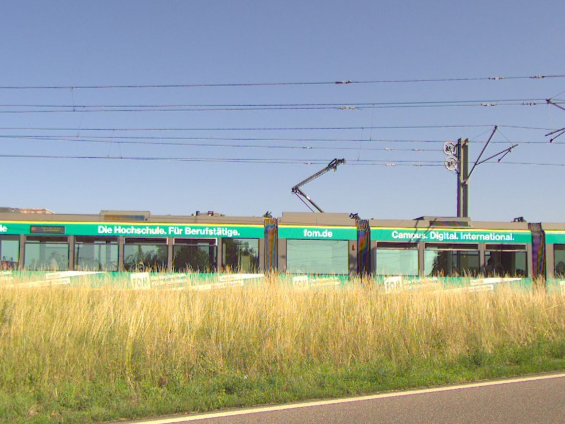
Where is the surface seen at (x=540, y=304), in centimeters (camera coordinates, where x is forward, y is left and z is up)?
(1312, -565, -199)

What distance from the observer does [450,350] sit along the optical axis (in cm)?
998

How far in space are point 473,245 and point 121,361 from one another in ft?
56.7

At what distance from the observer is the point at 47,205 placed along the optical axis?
20.1 m

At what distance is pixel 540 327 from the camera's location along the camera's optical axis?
12.1m

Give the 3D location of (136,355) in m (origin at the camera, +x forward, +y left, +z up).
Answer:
(7.38, 1.98, -1.87)

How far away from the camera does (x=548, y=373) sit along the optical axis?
8.54 meters

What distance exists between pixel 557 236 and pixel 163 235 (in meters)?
15.0

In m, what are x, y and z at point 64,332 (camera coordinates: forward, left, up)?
(8.82, 3.57, -1.89)

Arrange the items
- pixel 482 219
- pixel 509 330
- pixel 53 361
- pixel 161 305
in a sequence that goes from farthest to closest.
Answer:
pixel 482 219, pixel 509 330, pixel 161 305, pixel 53 361

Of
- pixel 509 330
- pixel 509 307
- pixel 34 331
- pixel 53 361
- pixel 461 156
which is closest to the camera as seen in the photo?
pixel 53 361

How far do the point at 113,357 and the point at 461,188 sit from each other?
72.0 feet

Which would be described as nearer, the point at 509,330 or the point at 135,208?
the point at 509,330

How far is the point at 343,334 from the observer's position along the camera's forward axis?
9812 mm

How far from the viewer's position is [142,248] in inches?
790

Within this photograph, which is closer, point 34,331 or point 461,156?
point 34,331

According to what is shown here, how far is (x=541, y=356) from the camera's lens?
9896 millimetres

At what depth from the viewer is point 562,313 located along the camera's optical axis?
12.9 metres

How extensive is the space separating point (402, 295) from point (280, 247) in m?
9.30

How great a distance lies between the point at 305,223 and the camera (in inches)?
829

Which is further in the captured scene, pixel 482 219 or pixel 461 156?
pixel 461 156

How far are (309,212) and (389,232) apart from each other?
302cm

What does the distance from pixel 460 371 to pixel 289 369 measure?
8.02ft
